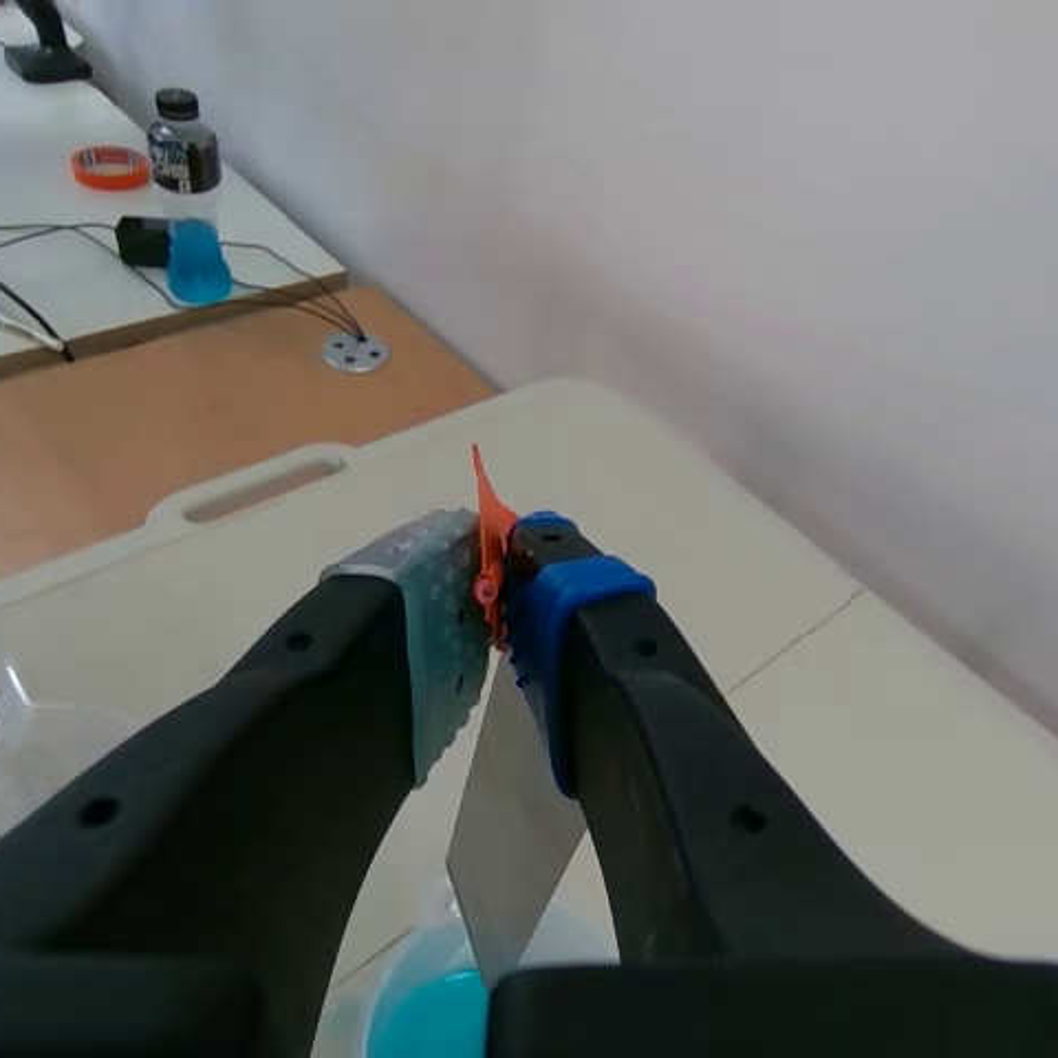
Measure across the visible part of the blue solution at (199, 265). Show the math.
True size ≈ 9.0 cm
Edge pixels: (199, 219), (199, 303)
Size in the image = 303 - 219 = 84 px
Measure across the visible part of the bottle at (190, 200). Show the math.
True size ≈ 22.1 cm
Edge pixels: (176, 89), (203, 302)
Size in the image = sqrt((203 - 176)^2 + (302 - 89)^2) = 215 px
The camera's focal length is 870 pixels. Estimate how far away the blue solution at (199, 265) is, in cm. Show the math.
Depth = focal length * true size / size in the image = 870 * 9.0 / 84 = 93.2 cm
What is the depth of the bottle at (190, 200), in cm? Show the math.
Depth = focal length * true size / size in the image = 870 * 22.1 / 215 = 89.4 cm
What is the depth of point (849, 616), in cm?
53.2
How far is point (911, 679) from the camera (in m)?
0.506
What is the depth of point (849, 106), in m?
0.578
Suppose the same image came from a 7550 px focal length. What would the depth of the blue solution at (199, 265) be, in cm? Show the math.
Depth = focal length * true size / size in the image = 7550 * 9.0 / 84 = 808.9 cm
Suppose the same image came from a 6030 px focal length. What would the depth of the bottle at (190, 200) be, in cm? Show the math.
Depth = focal length * true size / size in the image = 6030 * 22.1 / 215 = 619.8 cm
